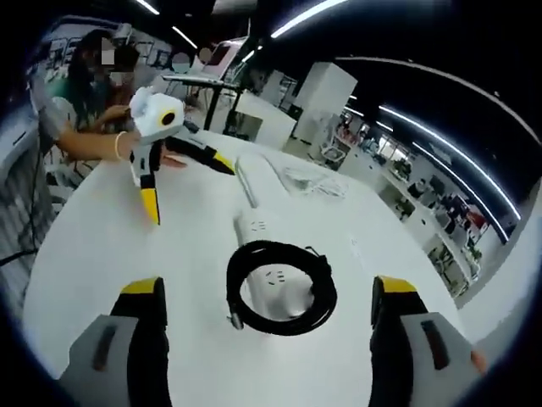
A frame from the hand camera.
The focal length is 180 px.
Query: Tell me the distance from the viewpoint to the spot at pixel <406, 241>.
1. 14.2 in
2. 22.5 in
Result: 2
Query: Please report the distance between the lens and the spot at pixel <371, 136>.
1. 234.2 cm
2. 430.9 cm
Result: 2
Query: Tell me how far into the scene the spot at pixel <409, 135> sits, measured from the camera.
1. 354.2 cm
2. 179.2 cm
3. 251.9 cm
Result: 1
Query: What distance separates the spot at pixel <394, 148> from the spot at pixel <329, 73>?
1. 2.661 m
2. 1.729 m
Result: 1
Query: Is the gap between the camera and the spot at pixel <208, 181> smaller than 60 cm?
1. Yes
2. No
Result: 1
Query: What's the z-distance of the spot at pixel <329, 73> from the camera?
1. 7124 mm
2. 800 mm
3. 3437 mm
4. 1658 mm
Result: 3
